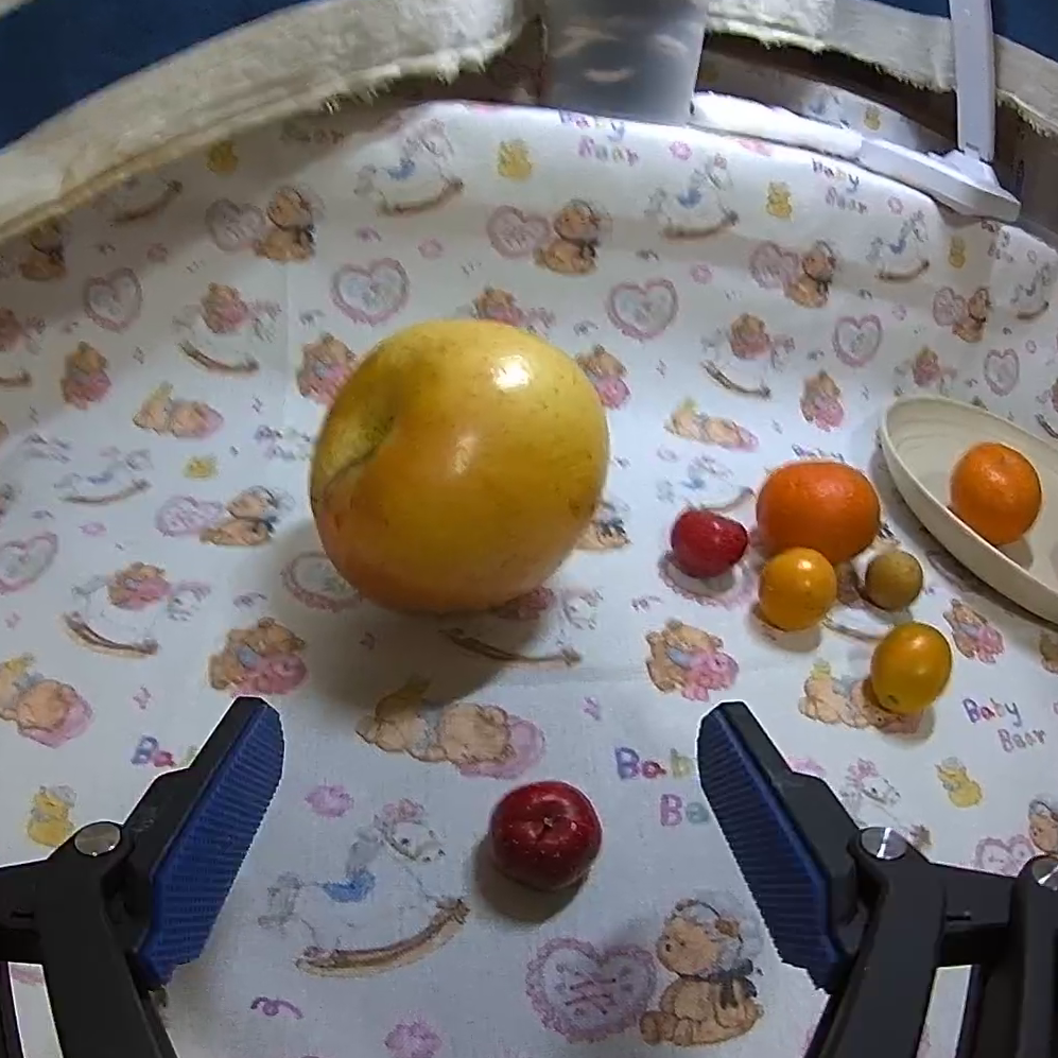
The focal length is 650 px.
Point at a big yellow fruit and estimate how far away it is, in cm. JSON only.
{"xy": [462, 450], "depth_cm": 15.6}
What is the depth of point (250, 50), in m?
0.189
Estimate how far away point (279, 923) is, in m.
0.124
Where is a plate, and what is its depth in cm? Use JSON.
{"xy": [921, 435], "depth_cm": 30.9}
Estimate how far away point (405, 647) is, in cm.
19.4
